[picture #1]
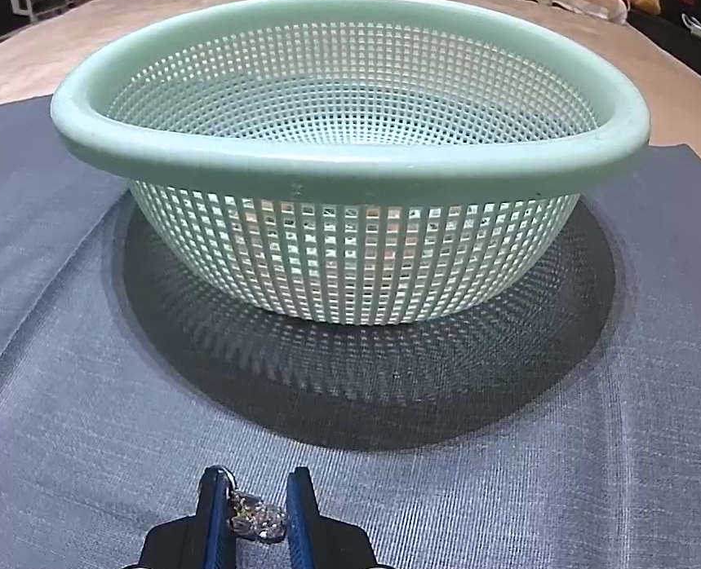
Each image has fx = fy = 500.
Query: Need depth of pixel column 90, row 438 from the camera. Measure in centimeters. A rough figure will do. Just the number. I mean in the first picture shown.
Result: 12
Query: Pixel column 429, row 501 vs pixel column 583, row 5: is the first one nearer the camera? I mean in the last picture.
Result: yep
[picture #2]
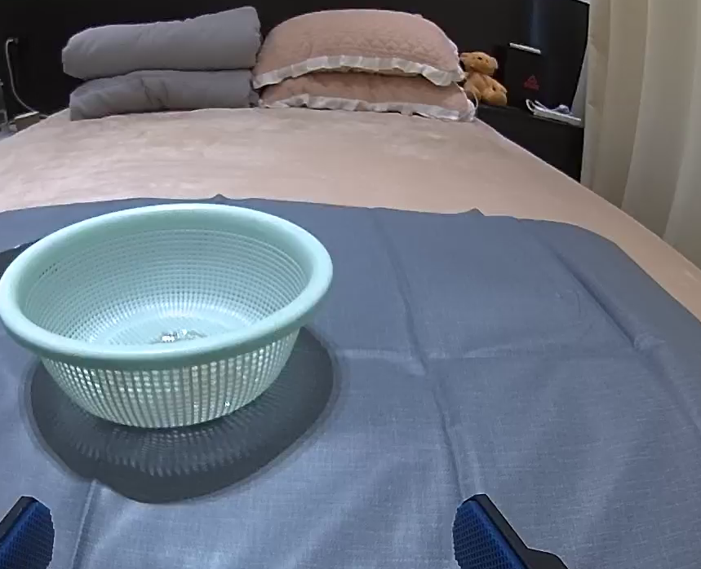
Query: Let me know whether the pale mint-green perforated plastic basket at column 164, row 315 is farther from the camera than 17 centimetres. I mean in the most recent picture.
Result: yep
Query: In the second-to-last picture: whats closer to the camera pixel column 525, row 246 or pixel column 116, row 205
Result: pixel column 525, row 246
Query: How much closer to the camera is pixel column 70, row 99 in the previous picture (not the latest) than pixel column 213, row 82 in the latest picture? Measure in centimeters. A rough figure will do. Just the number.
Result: 130
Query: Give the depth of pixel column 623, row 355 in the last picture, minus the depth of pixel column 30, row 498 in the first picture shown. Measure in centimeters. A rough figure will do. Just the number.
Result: 27
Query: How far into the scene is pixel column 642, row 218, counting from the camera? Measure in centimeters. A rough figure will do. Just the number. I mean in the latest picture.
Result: 142
